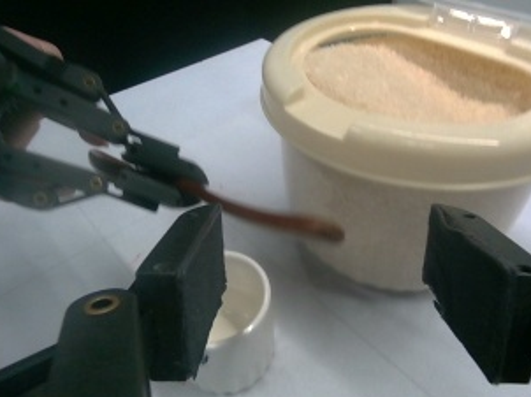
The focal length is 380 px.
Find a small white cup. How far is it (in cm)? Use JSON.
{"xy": [238, 353], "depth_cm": 20.3}
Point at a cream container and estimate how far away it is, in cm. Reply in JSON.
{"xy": [450, 136], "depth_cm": 17.3}
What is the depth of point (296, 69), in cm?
22.5
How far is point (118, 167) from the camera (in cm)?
17.7
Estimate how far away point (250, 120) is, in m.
0.470
